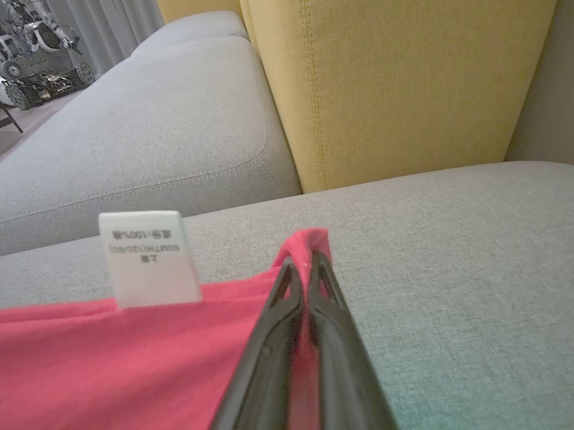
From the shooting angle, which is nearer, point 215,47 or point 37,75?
point 215,47

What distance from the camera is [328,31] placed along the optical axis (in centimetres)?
30.2

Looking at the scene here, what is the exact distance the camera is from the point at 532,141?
391mm

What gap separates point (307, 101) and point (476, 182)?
20.8 cm

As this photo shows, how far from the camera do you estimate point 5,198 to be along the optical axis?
0.450m

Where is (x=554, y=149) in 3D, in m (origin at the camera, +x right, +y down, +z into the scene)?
(0.349, -0.087, 0.365)

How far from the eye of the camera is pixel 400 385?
131mm

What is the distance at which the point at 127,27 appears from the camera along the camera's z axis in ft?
9.765

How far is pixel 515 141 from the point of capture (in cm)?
41.7

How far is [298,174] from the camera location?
503 millimetres

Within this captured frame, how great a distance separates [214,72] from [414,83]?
1.884 feet

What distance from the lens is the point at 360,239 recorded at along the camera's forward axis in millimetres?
220

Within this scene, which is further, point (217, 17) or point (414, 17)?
point (217, 17)

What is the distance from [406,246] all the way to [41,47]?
346.3 cm

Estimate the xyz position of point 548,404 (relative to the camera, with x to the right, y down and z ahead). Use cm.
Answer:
(11.7, 8.4, 11.5)

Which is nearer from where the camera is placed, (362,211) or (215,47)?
(362,211)

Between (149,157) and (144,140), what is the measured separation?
51mm
